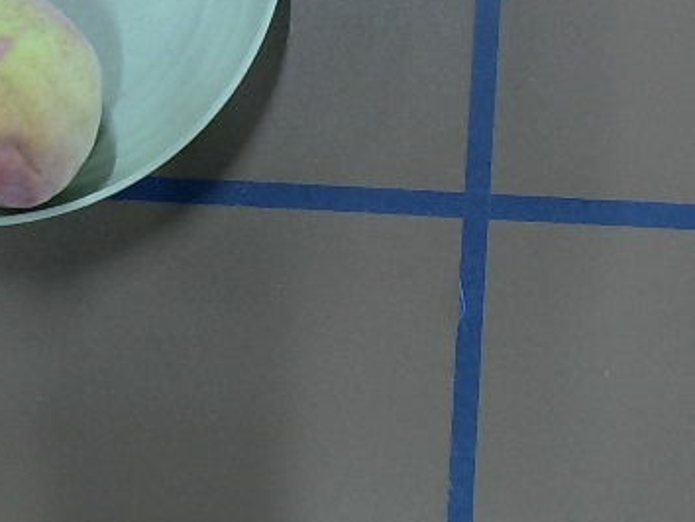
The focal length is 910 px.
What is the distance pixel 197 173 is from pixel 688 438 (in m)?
0.223

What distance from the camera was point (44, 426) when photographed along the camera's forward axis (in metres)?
0.358

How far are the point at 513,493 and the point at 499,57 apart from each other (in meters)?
0.175

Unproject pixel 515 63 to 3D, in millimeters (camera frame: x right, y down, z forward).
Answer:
(68, -80, 369)

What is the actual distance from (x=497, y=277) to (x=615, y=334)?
0.052m

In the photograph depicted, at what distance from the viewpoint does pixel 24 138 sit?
0.295 meters

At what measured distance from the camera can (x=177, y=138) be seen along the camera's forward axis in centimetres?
33.4

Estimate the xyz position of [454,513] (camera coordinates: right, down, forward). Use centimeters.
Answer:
(4.2, 10.0, 35.8)

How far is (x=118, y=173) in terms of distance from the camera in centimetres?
34.1

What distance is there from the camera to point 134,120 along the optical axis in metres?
0.354

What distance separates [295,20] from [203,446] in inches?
6.91

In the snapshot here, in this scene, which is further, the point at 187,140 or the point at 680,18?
the point at 680,18

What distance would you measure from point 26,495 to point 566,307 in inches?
8.98

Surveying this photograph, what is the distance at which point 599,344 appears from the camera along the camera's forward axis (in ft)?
1.189

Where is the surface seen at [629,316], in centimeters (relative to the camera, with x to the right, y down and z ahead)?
(11.3, 2.2, 36.3)

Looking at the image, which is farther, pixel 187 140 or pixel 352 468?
pixel 352 468

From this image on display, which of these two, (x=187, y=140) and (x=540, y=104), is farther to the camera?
(x=540, y=104)

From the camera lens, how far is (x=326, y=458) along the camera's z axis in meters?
0.359

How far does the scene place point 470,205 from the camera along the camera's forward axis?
1.199 feet

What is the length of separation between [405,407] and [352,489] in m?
0.039

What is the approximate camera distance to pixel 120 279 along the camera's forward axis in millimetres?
362
